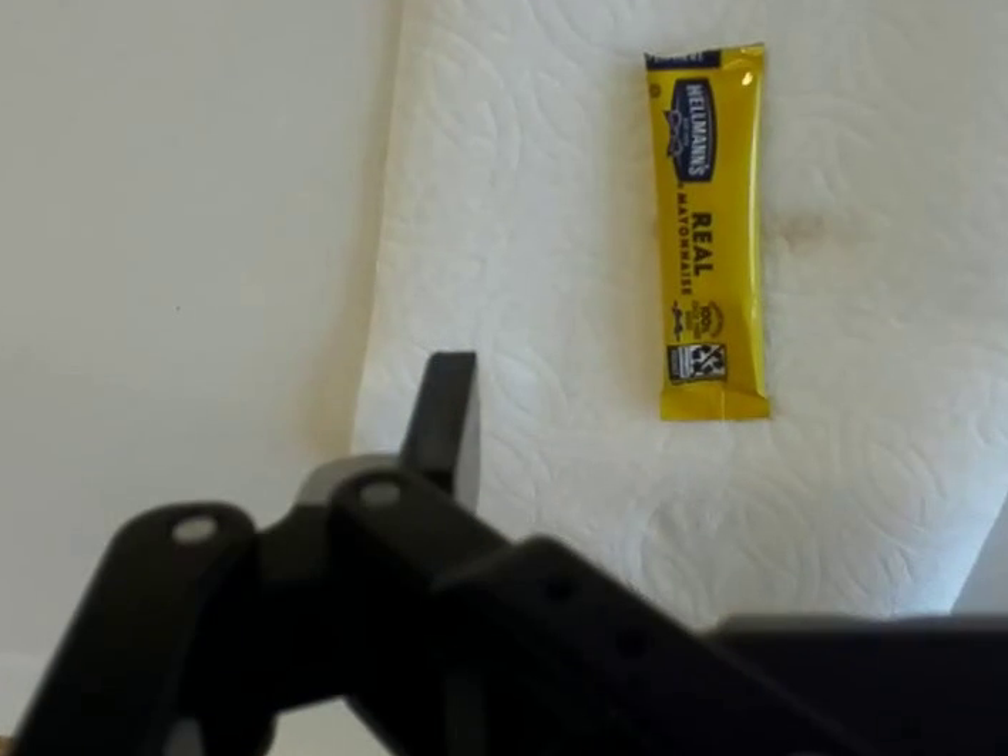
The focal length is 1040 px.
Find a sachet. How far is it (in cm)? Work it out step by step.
Position in the image: (714, 235)
Endpoints: (705, 51), (711, 421)
Size in pixels = √((711 − 705)² + (421 − 51)²) = 370 px
Physical size ≈ 9.9 cm
Distance from the camera = focal length × physical size ÷ size in pixels = 1040 × 9.9 ÷ 370 = 27.8 cm
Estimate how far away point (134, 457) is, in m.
0.328
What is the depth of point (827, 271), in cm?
26.7
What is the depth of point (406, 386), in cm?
29.6
